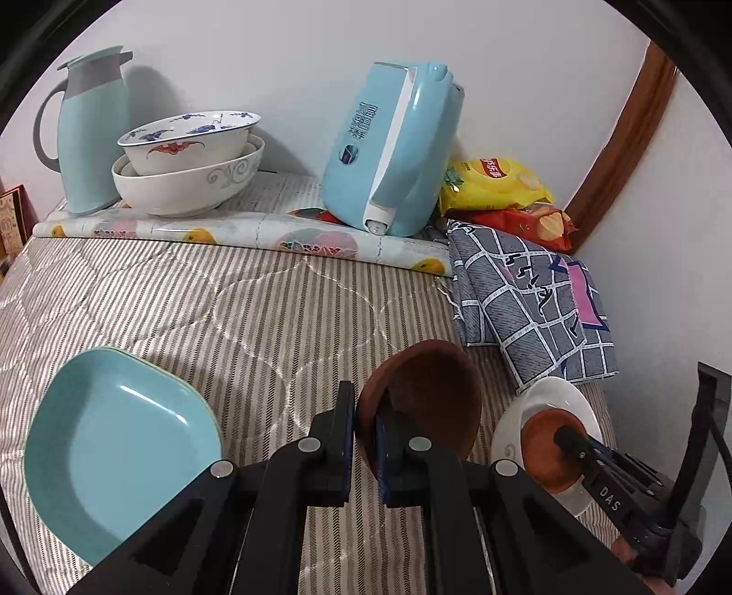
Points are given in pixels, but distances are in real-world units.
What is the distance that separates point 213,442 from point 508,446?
19.0 centimetres

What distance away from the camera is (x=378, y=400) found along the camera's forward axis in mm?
101

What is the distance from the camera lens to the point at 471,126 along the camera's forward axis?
340 millimetres

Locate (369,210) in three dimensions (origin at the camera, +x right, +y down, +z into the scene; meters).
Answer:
(0.009, -0.115, 0.285)

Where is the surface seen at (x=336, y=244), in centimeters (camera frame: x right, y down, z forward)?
(-2.5, -7.4, 27.0)

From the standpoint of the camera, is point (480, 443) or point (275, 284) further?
point (275, 284)

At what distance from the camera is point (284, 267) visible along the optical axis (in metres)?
0.266

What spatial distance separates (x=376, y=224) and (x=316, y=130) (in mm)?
199

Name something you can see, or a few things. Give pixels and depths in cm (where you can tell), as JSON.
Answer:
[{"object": "striped quilted bed cover", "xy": [228, 311], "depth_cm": 22.2}, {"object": "square turquoise plate", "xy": [118, 449]}]

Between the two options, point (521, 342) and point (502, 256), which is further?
point (502, 256)

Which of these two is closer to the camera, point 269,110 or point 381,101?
point 381,101

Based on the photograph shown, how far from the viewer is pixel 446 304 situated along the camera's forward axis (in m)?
0.294

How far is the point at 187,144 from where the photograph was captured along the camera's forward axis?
18.8 centimetres

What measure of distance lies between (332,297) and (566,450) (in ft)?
0.799

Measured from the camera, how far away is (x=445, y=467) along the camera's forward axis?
0.066 meters

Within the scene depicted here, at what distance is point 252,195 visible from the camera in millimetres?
326

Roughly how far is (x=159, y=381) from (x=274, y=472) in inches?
5.30

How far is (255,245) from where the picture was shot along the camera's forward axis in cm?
25.9
